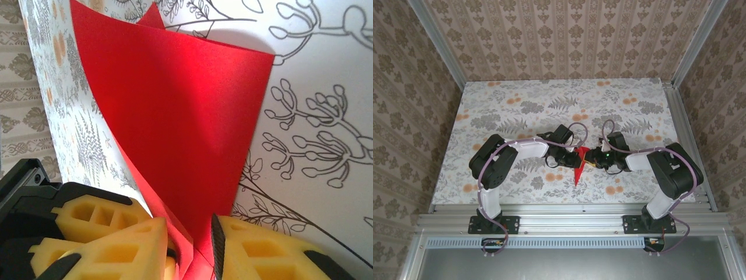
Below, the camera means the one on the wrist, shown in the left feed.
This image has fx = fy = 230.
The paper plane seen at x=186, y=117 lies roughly 45 millimetres from the fingertips.
